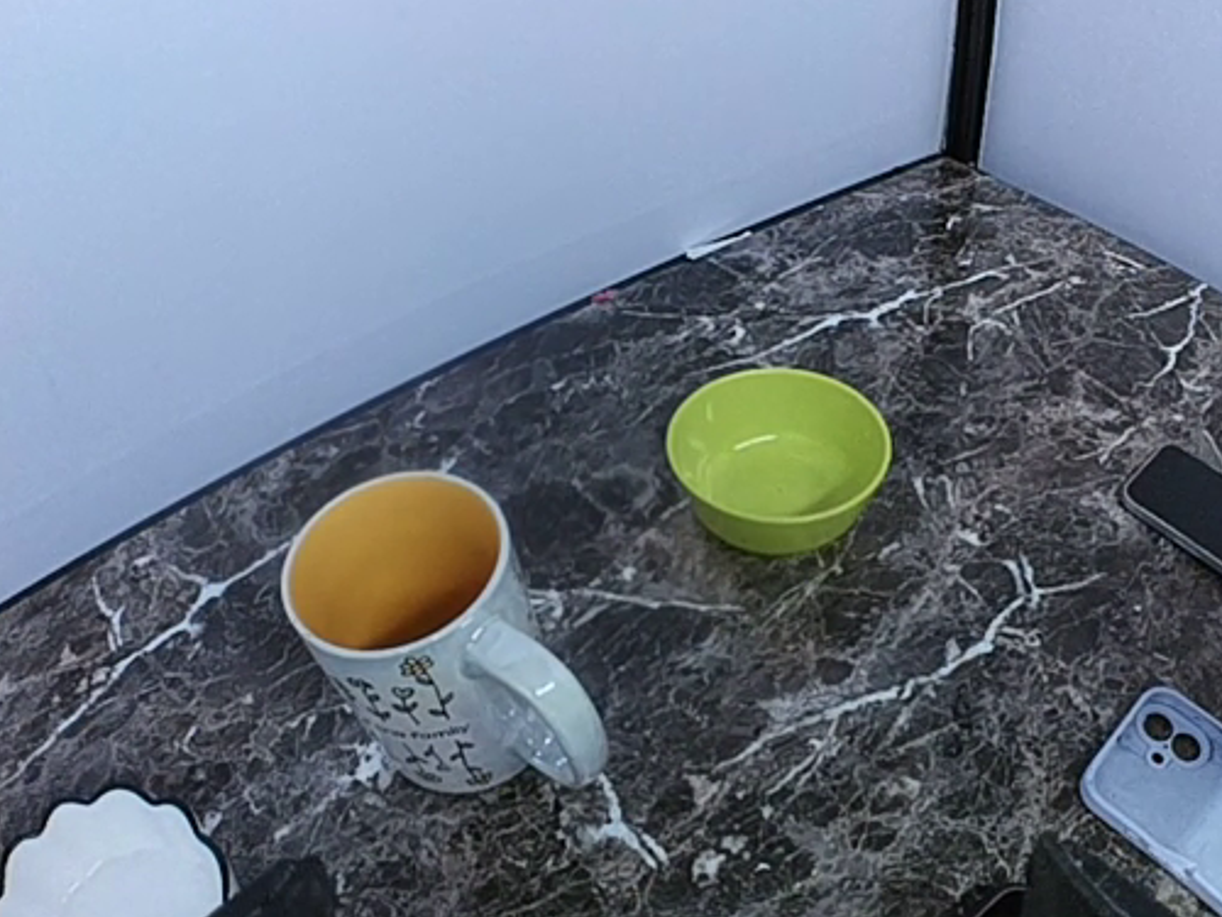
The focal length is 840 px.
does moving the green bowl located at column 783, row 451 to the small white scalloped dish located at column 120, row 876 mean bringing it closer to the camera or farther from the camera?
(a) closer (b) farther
a
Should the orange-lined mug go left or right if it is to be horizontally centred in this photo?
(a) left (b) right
b
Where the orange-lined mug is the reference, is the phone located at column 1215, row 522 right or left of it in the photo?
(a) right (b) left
a
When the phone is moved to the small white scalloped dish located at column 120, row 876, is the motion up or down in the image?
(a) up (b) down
b
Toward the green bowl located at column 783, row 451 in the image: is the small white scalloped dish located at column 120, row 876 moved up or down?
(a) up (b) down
a
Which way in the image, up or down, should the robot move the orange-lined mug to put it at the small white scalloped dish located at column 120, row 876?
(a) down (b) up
a
